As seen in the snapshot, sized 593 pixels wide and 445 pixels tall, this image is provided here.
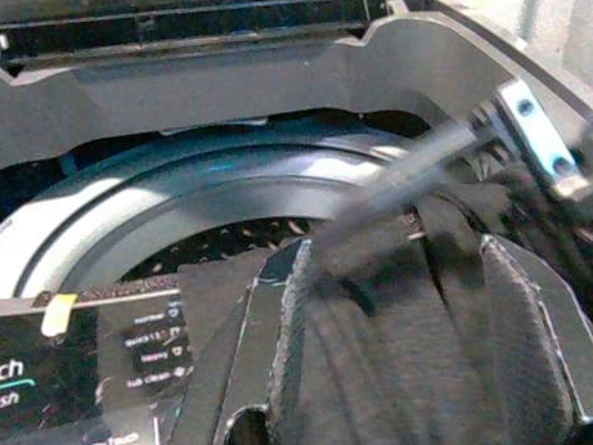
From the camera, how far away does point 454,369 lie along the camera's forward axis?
16.8cm

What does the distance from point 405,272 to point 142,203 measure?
36.2 cm

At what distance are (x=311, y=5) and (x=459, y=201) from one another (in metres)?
0.295

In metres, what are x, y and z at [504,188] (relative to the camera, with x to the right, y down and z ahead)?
(0.078, -0.013, 0.190)

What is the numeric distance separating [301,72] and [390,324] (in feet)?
1.024

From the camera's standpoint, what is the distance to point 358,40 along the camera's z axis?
438 millimetres

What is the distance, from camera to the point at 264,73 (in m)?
0.438

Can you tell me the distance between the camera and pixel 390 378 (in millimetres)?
168

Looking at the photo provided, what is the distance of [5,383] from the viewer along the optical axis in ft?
0.586

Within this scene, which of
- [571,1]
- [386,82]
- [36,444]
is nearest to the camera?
[36,444]

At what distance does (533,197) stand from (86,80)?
351mm

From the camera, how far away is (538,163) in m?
0.171

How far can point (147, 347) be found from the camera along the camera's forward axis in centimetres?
18.5

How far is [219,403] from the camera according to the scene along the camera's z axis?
71 millimetres

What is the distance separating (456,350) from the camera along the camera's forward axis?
0.171 m

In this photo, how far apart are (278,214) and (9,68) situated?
27.7 cm

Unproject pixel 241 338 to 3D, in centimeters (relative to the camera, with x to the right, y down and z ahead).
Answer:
(-0.8, 1.7, 7.9)

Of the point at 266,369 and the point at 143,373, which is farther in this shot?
the point at 143,373

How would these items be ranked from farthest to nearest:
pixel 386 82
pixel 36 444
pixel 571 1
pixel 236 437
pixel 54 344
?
pixel 571 1, pixel 386 82, pixel 54 344, pixel 36 444, pixel 236 437

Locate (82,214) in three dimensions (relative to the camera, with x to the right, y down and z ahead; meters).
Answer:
(-0.183, -0.008, 0.462)

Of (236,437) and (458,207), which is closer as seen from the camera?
(236,437)

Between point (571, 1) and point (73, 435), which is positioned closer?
point (73, 435)

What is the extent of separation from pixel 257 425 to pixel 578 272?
0.146 metres
